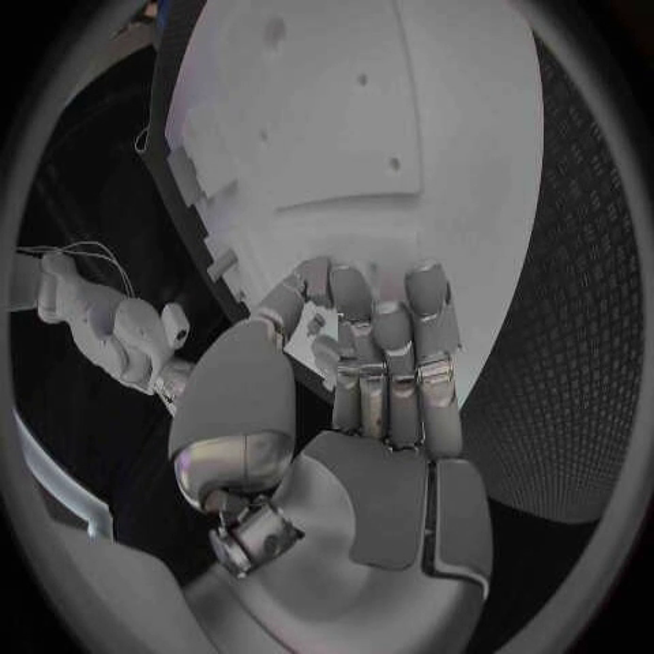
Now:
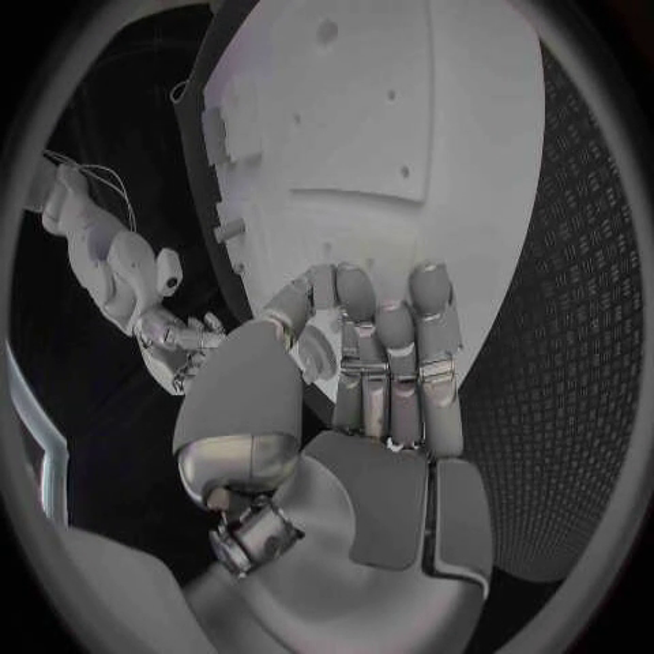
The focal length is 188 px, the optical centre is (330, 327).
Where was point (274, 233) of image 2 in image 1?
[267, 256]
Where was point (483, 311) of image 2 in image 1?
[498, 289]
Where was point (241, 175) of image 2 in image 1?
[221, 206]
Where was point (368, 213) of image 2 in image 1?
[361, 215]
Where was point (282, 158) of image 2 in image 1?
[259, 180]
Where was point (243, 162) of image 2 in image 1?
[220, 194]
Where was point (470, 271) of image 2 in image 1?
[480, 253]
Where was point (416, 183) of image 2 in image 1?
[409, 174]
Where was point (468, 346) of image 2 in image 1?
[486, 326]
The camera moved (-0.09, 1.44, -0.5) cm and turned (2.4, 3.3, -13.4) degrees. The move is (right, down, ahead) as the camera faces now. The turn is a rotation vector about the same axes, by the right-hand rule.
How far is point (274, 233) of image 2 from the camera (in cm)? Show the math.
In image 1: (267, 256)
Lens distortion: too large to triangulate
Estimated depth ≈ 18.8 cm
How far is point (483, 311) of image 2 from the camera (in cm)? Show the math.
In image 1: (498, 289)
Lens distortion: too large to triangulate
Estimated depth ≈ 8.2 cm
